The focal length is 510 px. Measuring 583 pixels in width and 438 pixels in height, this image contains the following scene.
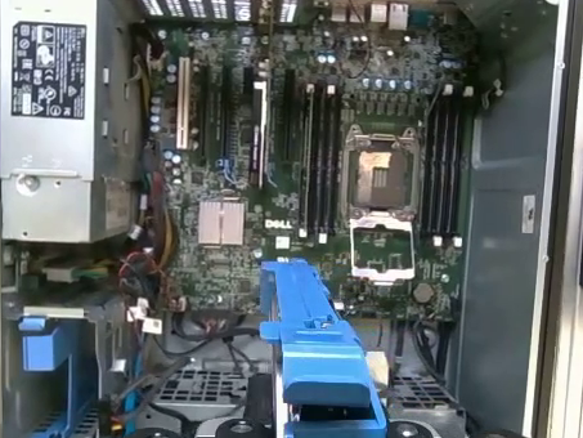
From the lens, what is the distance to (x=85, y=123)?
1.158 feet

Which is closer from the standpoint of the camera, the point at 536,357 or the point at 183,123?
the point at 536,357

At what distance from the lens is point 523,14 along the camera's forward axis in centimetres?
42.3

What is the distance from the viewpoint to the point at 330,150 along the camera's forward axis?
51.2 centimetres

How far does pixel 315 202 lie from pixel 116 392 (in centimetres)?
25.6

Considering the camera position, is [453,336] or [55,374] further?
[453,336]

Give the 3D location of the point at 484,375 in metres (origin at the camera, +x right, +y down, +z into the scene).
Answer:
(0.178, 0.144, 0.471)

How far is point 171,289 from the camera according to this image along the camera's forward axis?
51.1cm

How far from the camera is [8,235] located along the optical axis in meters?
0.35

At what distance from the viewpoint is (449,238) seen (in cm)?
52.6

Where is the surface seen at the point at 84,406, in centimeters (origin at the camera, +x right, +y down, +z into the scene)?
(-18.2, 16.4, 43.1)

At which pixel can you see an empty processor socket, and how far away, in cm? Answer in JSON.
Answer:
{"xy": [380, 175], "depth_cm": 52.0}

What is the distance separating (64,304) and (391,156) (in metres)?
0.33

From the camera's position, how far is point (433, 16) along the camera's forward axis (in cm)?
50.7

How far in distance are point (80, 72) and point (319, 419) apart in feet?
1.05

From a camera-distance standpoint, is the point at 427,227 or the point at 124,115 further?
the point at 427,227

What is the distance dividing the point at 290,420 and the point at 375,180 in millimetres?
427

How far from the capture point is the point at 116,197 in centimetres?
42.1

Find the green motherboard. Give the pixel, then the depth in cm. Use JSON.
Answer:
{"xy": [306, 168], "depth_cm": 51.1}

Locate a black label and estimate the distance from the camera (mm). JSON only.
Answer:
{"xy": [48, 106], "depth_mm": 349}
